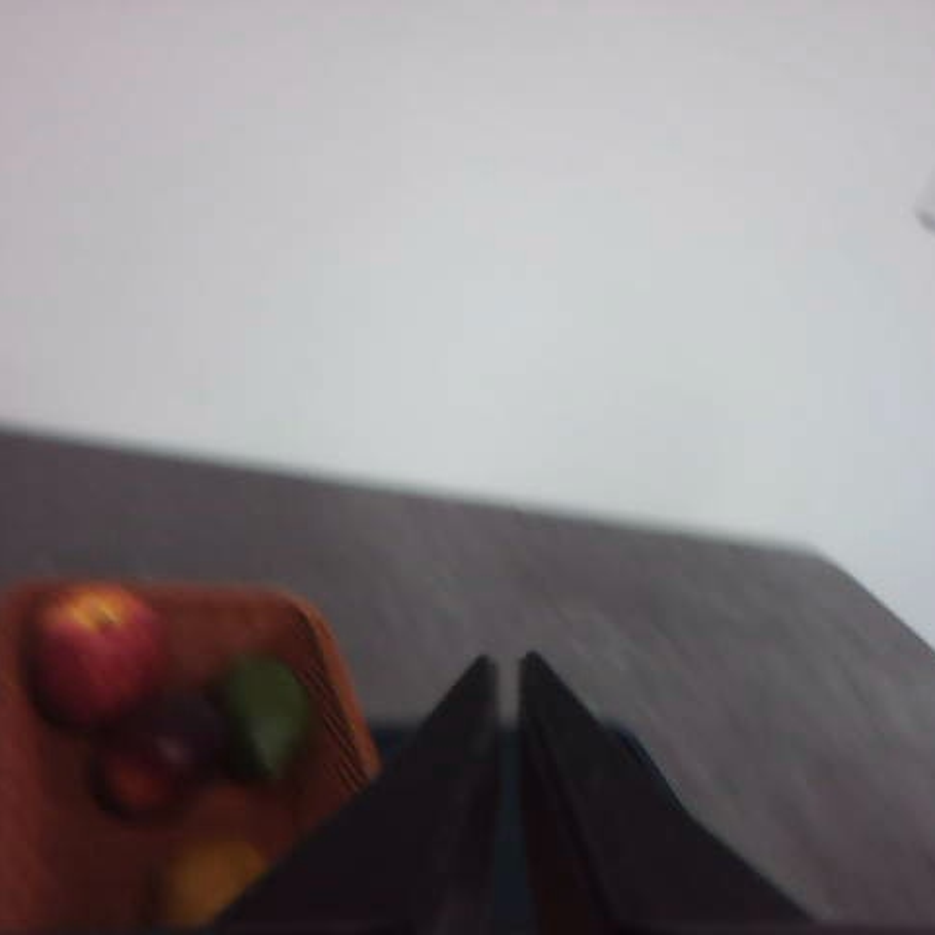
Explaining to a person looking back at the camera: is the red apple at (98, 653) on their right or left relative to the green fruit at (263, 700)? right
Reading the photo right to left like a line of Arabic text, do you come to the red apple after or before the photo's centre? after
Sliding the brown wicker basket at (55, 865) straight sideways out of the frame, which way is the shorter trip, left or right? left
